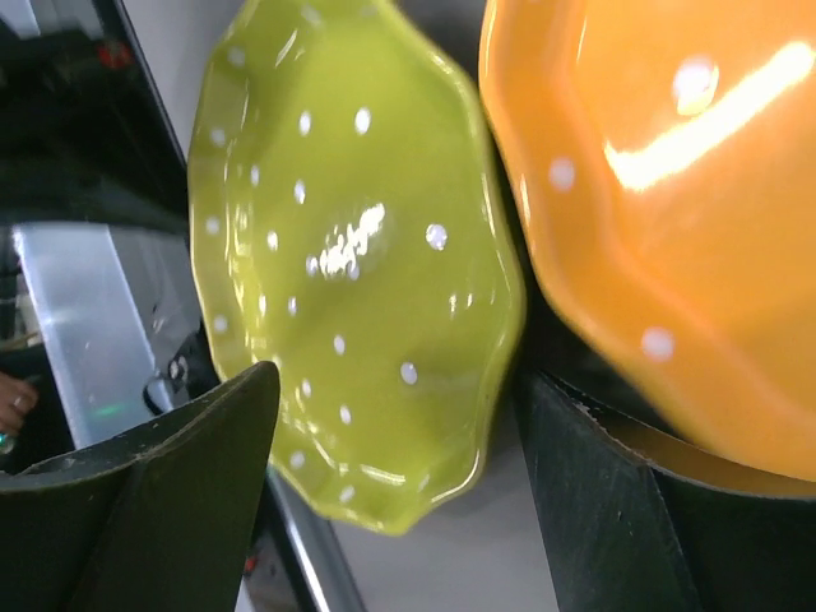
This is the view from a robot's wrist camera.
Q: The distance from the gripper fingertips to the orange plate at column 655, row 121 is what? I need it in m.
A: That's about 0.093m.
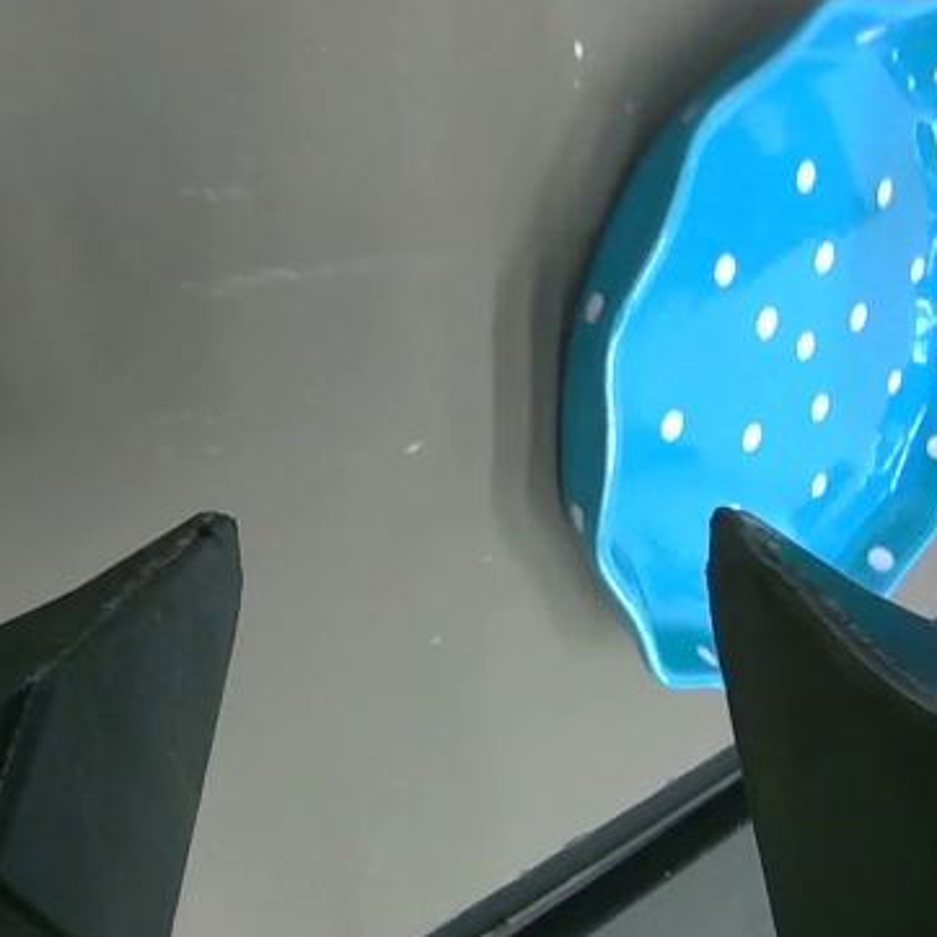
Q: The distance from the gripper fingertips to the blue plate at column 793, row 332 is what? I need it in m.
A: That's about 0.166m.
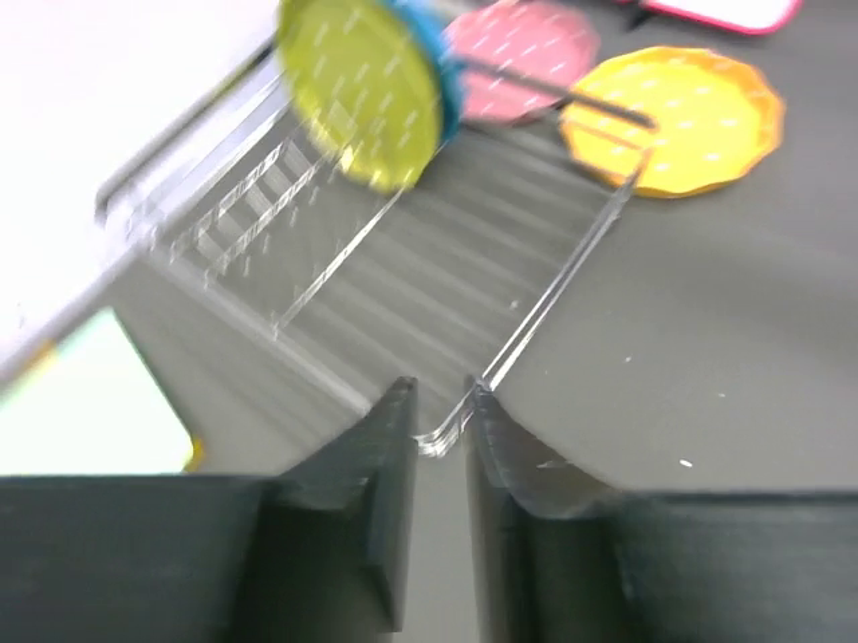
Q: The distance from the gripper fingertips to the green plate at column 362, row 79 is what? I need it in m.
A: That's about 0.427m.
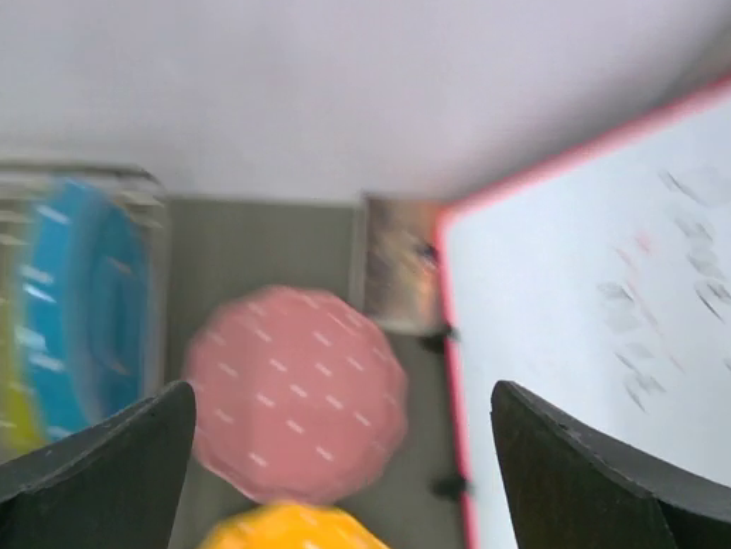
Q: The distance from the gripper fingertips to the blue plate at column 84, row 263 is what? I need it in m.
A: That's about 0.247m.
